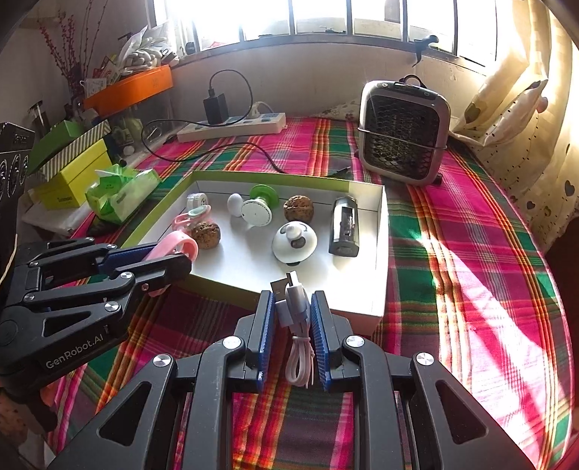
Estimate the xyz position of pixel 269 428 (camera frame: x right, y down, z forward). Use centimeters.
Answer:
(-1.3, 12.6, 11.1)

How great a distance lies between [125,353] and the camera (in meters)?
0.147

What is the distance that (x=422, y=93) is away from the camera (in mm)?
198

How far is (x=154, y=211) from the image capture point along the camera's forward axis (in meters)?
0.228

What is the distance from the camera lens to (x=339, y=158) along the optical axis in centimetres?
34.3

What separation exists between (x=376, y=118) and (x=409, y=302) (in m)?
0.217

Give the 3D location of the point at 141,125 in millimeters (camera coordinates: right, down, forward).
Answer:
(-397, -296, 475)

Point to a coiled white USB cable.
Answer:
(297, 325)

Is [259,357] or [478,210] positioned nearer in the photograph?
[259,357]

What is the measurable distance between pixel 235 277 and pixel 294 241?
0.062 metres

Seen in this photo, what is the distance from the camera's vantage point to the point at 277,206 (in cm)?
26.3

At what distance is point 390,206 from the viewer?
0.254 m

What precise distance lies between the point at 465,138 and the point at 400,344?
450 millimetres

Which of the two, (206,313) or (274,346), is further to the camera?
(206,313)

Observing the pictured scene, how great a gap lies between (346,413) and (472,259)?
0.644ft

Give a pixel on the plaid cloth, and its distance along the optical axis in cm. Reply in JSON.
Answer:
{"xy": [460, 250], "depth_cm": 19.8}

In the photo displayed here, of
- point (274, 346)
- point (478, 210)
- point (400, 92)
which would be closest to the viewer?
point (274, 346)

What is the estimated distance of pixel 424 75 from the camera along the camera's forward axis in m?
0.392

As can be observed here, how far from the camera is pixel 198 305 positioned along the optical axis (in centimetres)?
18.3
